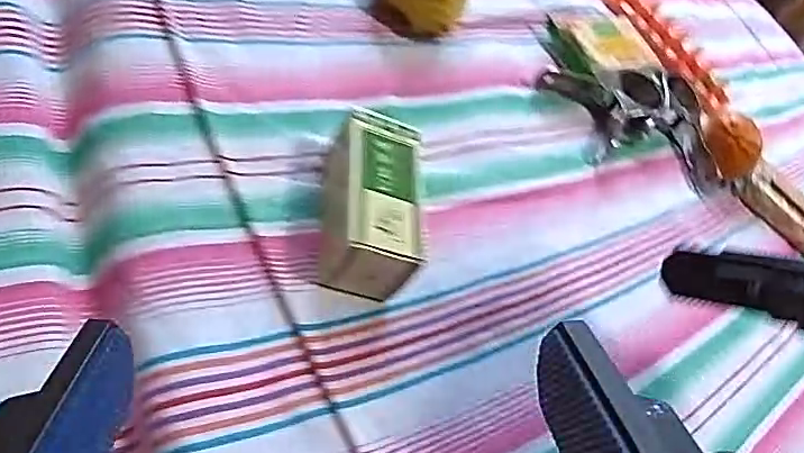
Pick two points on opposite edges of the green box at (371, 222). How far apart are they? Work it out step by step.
True span ≈ 7.5 cm
Edge pixels: (367, 301), (378, 113)
Span in the image = √((378 - 367)² + (301 - 113)²) = 188 px
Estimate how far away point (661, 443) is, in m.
0.08
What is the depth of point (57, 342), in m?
0.20
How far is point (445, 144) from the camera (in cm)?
34.0
